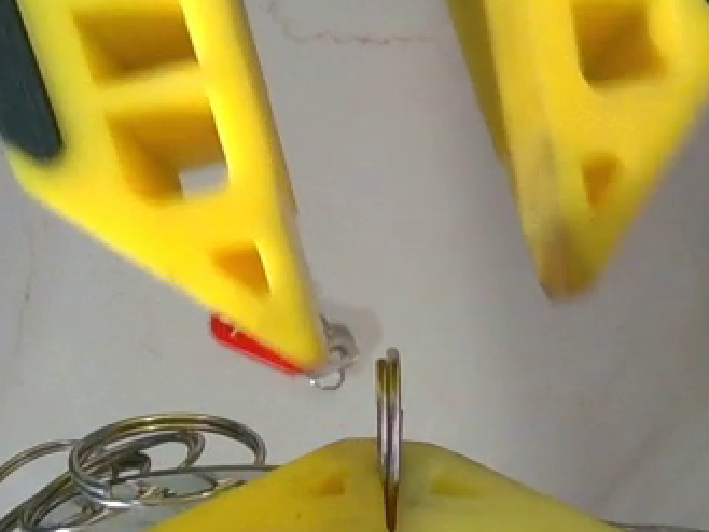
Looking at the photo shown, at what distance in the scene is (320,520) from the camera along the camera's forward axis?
0.247ft

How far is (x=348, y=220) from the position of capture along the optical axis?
390 mm

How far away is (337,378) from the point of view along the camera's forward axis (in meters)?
0.339

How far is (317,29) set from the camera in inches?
18.67

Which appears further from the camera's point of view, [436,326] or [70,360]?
[436,326]

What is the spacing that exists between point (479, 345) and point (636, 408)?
67 mm

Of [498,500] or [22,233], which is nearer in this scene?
[498,500]

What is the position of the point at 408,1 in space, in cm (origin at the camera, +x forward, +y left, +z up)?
(49.9, -3.3, 16.0)

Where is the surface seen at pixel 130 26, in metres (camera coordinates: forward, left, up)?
(0.087, 0.023, 0.025)

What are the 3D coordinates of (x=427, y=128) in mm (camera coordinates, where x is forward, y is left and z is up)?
(433, -38, 71)

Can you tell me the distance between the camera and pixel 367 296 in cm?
36.5

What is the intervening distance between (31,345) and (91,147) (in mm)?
273

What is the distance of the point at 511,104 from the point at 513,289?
286mm

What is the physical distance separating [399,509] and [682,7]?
5.8cm

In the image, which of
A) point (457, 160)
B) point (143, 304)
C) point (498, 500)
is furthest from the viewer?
point (457, 160)

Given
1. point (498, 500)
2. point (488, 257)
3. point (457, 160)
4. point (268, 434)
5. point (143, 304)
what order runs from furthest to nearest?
1. point (457, 160)
2. point (488, 257)
3. point (143, 304)
4. point (268, 434)
5. point (498, 500)

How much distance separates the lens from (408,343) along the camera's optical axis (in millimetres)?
353

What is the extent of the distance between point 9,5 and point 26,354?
0.902 feet

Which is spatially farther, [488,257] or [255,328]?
[488,257]

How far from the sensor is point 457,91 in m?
0.453

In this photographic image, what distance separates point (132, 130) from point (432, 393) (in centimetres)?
26.6

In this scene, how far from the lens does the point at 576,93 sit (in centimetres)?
8.7

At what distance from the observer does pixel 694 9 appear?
8.6cm
